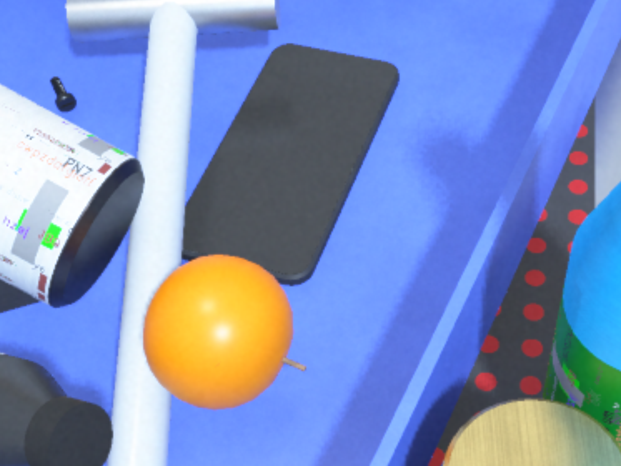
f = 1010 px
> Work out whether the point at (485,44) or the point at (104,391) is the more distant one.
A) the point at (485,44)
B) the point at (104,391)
A
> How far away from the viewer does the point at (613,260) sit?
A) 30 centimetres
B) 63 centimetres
A
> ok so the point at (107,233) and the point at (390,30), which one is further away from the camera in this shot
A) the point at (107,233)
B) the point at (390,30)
B
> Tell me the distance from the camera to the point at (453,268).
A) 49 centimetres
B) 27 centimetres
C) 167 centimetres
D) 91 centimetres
A
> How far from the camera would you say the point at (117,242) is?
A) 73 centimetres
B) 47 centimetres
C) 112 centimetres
B
